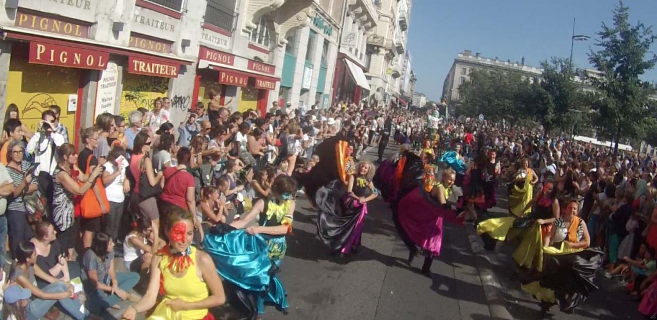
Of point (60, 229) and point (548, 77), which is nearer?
point (60, 229)

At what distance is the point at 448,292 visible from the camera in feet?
26.3

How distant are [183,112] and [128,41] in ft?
12.0

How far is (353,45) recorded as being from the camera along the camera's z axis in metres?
37.1

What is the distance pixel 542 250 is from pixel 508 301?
34.3 inches

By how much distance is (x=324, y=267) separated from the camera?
826 cm

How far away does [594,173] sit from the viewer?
42.8ft

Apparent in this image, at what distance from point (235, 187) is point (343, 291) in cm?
246

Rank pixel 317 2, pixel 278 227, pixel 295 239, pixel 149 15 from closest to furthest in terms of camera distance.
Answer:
pixel 278 227, pixel 295 239, pixel 149 15, pixel 317 2

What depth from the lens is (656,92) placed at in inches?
864

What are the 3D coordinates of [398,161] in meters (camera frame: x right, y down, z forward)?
(1.42, 0.03, 12.21)

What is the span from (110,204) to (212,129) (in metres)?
3.13

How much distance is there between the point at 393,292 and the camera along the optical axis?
25.1ft

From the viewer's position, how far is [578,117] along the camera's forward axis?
30.3 metres

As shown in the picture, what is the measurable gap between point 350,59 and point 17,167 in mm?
34676

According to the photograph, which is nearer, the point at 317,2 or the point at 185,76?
the point at 185,76

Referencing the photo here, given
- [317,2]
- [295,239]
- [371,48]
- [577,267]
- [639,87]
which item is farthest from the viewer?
[371,48]

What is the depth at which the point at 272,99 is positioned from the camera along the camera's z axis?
78.1 feet

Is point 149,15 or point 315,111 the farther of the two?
point 315,111

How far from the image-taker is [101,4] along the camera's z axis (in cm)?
1155

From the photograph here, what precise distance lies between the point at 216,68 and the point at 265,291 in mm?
12320

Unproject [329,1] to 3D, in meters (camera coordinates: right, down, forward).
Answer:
(0.05, -7.95, 30.20)

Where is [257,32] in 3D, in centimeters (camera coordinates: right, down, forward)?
(-256, -460, 2170)
